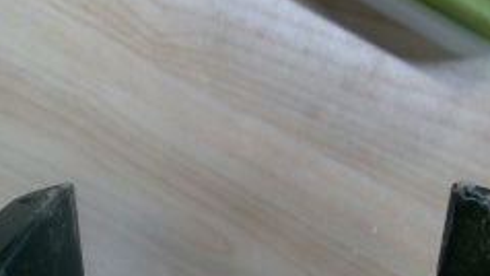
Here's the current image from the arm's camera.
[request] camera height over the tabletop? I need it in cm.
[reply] 16 cm
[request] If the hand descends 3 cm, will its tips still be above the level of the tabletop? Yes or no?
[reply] Yes
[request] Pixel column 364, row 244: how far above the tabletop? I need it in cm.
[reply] 0 cm
